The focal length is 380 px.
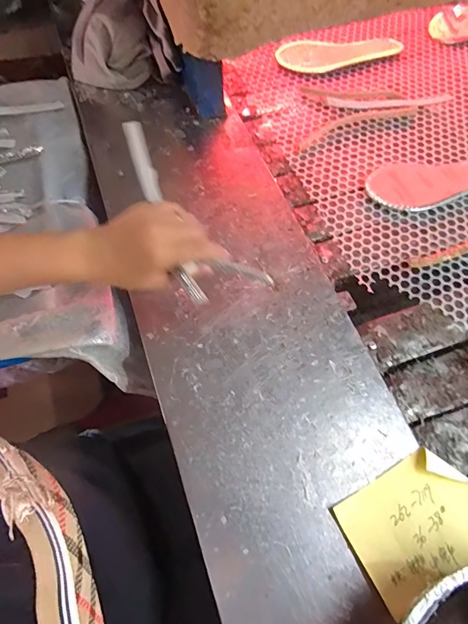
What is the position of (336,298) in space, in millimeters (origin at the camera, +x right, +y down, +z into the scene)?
(124, -16, 466)

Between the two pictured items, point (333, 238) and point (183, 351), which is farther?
point (333, 238)

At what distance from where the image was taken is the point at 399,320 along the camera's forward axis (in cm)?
48.2

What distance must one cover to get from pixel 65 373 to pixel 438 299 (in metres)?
0.638

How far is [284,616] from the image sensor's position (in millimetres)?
329

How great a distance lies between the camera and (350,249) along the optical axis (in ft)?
1.746

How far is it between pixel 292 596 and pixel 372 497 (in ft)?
0.365

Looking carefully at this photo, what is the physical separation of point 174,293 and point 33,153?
1.053 ft

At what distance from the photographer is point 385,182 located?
57.2cm

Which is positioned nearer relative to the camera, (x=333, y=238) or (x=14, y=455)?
(x=14, y=455)

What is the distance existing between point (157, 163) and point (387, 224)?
1.118ft

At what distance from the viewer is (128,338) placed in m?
0.472

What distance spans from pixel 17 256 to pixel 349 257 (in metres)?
0.397

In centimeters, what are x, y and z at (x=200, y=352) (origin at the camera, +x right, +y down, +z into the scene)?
(-3.8, 4.6, 43.4)

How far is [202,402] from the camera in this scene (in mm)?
409

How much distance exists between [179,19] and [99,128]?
195 mm

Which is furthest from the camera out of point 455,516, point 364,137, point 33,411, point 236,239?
point 33,411

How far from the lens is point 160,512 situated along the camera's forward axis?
0.474 meters

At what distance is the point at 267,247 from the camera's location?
0.497 m

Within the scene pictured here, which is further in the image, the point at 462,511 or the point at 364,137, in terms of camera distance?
the point at 364,137

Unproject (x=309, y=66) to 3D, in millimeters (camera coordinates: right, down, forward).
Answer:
(135, -436, 683)

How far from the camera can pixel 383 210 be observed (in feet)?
1.832

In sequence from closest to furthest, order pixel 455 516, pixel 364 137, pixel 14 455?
pixel 14 455, pixel 455 516, pixel 364 137
